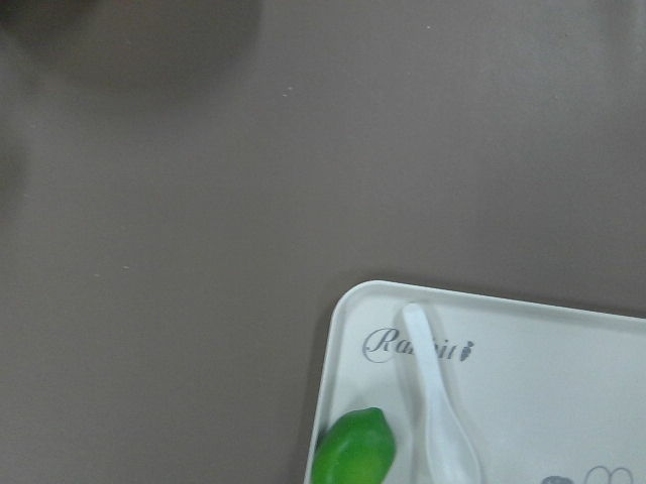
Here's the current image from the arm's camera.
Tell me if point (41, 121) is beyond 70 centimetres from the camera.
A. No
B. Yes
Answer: A
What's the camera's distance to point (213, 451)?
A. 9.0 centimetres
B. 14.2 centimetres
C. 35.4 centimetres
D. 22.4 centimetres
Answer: C
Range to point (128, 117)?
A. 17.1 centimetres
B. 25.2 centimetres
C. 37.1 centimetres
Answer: C
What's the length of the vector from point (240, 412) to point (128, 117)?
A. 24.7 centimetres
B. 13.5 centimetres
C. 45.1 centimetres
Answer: A
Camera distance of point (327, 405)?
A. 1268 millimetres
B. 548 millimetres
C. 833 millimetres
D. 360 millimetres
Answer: D
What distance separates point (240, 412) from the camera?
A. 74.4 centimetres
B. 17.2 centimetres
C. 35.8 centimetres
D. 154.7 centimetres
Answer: C
